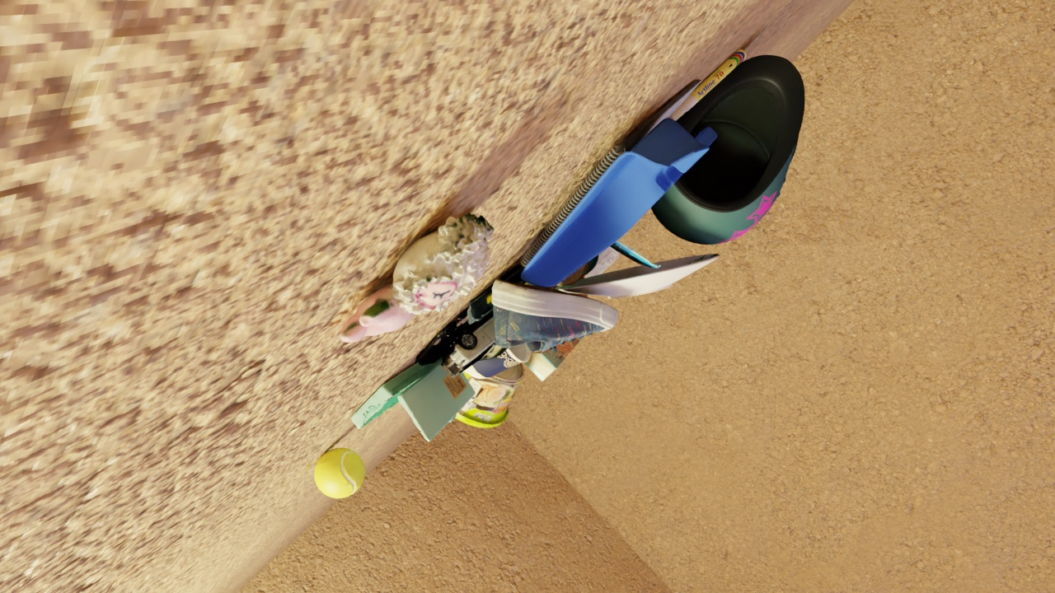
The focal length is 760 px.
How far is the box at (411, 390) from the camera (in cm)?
96.3
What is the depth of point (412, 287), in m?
0.429
